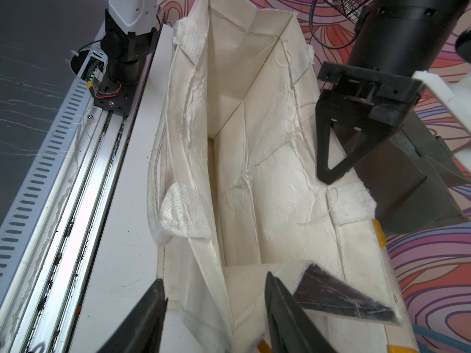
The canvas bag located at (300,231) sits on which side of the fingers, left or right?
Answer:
right
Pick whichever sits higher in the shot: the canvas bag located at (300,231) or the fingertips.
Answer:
the canvas bag located at (300,231)
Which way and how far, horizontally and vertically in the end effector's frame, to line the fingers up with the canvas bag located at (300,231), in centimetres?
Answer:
right by 9.0 cm, then down by 6.4 cm
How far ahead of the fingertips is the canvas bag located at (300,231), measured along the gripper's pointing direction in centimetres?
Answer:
approx. 11.3 cm
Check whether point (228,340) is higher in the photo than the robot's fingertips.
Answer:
no
